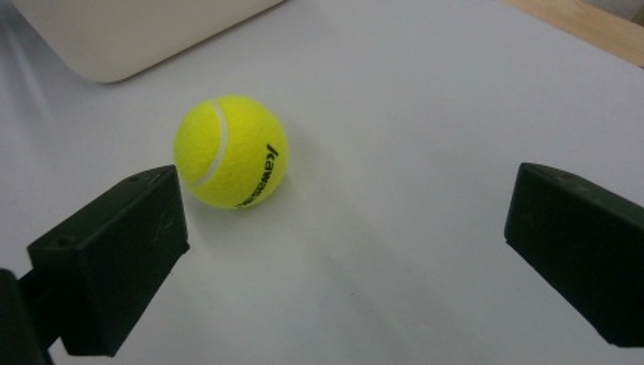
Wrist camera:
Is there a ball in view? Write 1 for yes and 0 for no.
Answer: 1
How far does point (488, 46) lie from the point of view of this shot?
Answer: approximately 294 millimeters
